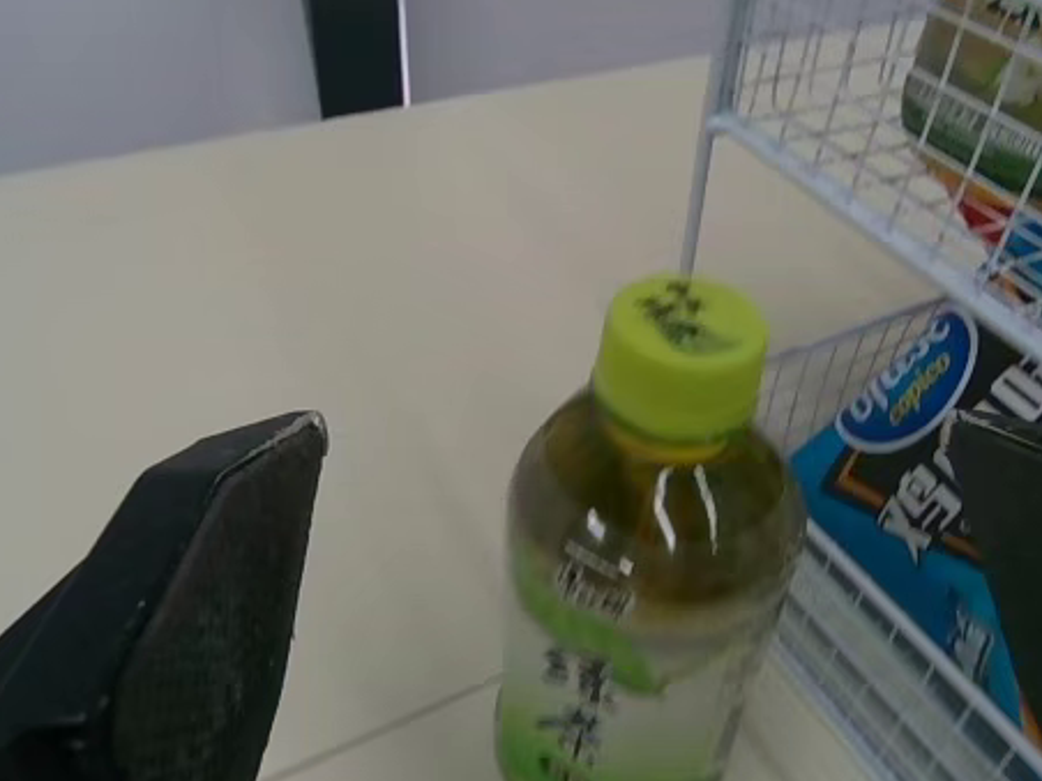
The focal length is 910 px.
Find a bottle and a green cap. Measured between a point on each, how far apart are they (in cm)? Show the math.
Bottle: at (653, 507), depth ~ 17.0 cm
Green cap: at (678, 369), depth ~ 15.5 cm
Gap across the image ~ 2.6 cm
Depth gap = 17.0 - 15.5 = 1.5 cm
Distance = sqrt(gap across the image**2 + depth gap**2) = sqrt(2.6**2 + 1.5**2) = 3.0 cm
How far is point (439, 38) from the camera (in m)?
0.712
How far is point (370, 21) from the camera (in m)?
0.686
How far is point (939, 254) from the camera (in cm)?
18.9
